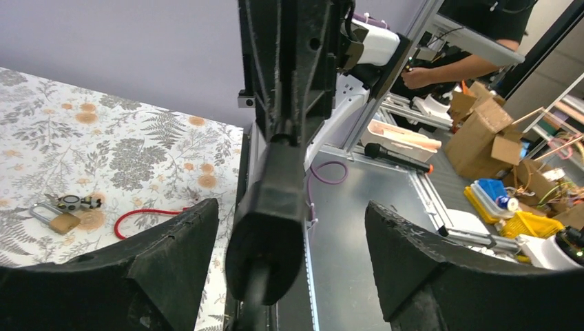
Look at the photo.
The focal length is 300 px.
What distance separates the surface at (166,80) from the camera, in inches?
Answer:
approximately 29.5 inches
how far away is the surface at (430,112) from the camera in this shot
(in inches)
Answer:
approximately 52.7 inches
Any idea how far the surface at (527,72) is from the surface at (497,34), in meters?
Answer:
approximately 4.191 meters
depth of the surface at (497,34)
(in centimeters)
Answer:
approximately 81.9 centimeters
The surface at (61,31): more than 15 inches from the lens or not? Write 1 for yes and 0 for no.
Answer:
1
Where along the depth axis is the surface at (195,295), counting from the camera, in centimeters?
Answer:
approximately 11.6 centimeters
